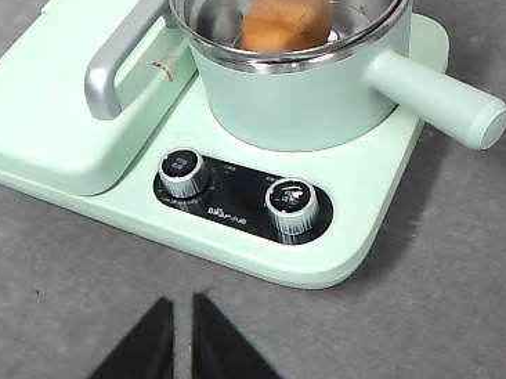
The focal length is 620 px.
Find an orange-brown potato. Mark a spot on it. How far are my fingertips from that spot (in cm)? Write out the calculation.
Where the fingertips would meet: pixel (184, 317), depth ≈ 12.3 cm
Orange-brown potato: pixel (289, 17), depth ≈ 41.5 cm
Forward = object depth - fingertip depth = 41.5 - 12.3 = 29.2 cm
Right of the fingertips ≈ 7.2 cm
Down from the fingertips ≈ -13.0 cm
Total distance = √(forward² + right² + down²) = √(29.2² + 7.2² + (-13.0)²) = 32.8 cm
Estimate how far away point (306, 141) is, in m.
0.44
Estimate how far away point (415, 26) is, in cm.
49.7
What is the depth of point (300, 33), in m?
0.41
